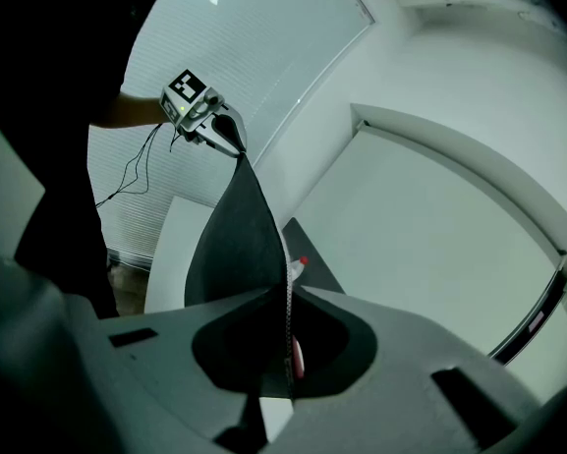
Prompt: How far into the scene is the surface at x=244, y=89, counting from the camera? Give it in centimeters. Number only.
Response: 54.4

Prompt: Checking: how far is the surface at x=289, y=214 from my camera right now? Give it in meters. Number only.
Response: 1.183

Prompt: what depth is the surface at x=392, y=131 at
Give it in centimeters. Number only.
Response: 66.1

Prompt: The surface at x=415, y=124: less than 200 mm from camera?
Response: No.

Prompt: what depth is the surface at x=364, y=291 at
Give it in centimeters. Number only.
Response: 64.0

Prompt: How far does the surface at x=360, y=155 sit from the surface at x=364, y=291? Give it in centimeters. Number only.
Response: 77.9

